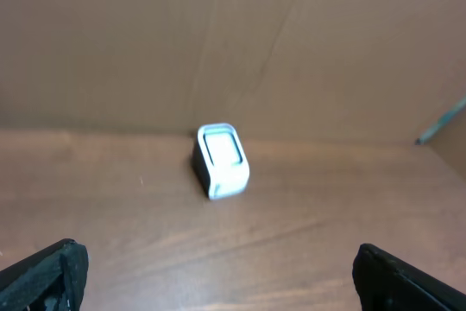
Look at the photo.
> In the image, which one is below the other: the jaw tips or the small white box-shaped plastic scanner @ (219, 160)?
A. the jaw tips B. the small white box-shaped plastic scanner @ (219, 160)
A
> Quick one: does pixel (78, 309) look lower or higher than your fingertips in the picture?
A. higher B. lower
B
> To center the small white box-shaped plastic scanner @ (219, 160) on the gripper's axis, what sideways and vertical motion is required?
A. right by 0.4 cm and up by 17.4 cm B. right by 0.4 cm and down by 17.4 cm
B
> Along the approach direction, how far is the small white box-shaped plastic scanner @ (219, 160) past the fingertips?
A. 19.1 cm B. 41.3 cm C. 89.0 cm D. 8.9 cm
B
